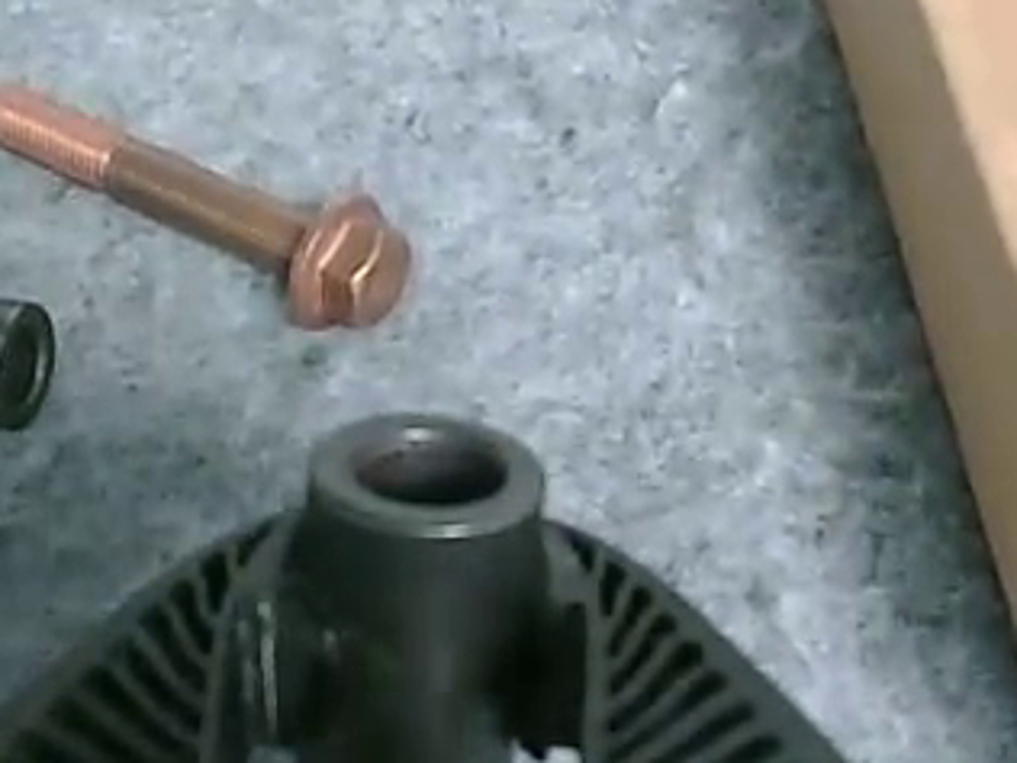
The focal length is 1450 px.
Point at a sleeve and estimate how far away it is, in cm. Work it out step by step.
Location: (400, 716)
Endpoints: (257, 661), (553, 645)
Span in the image = √((553 - 257)² + (661 - 645)²) = 296 px
Real span ≈ 2.4 cm
Depth = focal length · real span / span in the image = 1450 · 2.4 / 296 = 11.8 cm
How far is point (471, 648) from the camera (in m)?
0.110
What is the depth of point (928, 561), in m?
0.186
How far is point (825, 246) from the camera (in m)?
0.210
